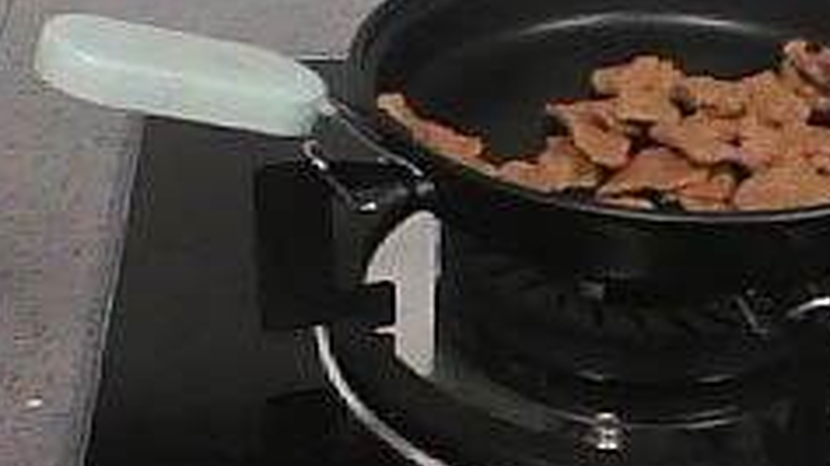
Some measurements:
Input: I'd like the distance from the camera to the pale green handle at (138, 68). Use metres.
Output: Seen from the camera, the pale green handle at (138, 68) lies at a depth of 0.363 m.
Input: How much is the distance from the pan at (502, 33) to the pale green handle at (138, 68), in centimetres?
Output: The real-world distance between the pan at (502, 33) and the pale green handle at (138, 68) is approximately 15.1 cm.
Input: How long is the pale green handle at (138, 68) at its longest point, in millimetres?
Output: At full length, the pale green handle at (138, 68) measures close to 65 mm.
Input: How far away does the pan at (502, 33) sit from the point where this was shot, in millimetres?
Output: The estimated depth of the pan at (502, 33) from the camera is 486 mm.
